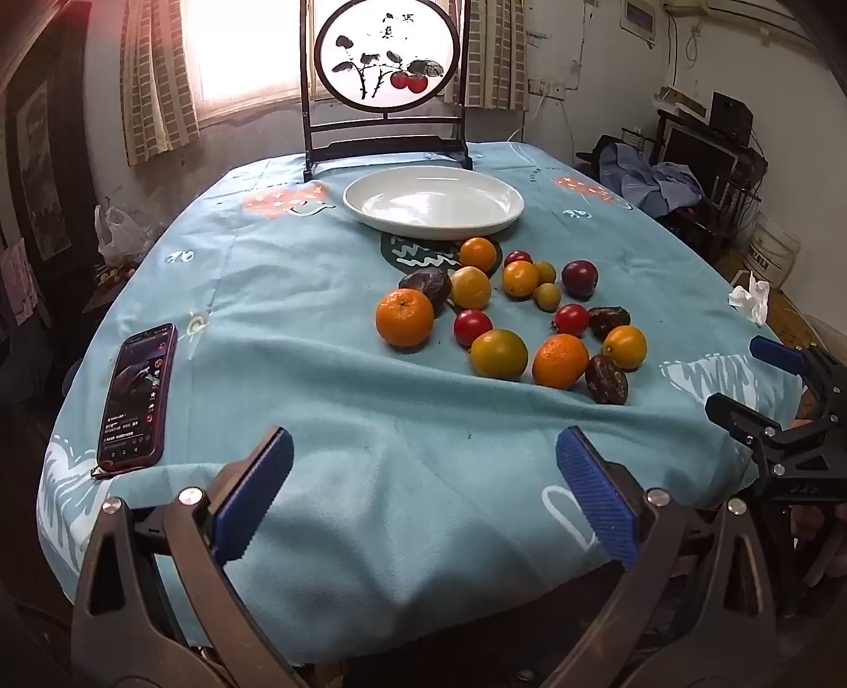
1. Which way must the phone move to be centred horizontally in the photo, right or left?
right
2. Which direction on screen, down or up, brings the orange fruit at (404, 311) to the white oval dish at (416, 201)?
up
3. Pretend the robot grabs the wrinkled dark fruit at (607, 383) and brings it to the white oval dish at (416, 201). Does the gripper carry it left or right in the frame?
left
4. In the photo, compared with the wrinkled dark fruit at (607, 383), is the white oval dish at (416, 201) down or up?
up
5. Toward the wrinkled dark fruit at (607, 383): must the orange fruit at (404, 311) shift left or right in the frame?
right
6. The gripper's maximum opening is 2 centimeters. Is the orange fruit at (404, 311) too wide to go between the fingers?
Yes.
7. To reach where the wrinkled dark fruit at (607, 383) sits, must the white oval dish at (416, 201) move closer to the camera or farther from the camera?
closer
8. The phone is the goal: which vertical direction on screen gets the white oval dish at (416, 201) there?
down
